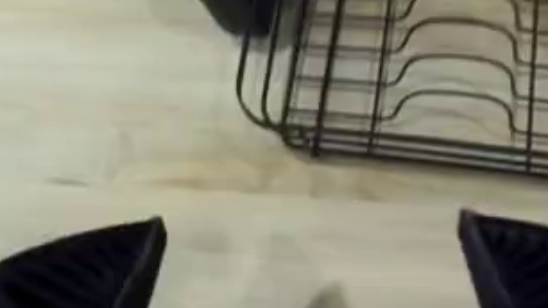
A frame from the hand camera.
So is the surface at (99, 40) further from the camera than 77 cm, would you say?
no

Work out how far the surface at (350, 38) is from the surface at (448, 165).
around 12.8 cm

camera to the surface at (448, 165) distance pls
around 46.8 cm

Estimate how far from the lens the surface at (350, 38) is.
around 51.4 cm

The surface at (22, 190) closer than 30 cm to the lens?
no

What's the z-distance of the surface at (128, 212) from the camera?
around 48.9 cm

Estimate the real-world distance between the surface at (217, 239) and the surface at (99, 40).
around 19.7 cm

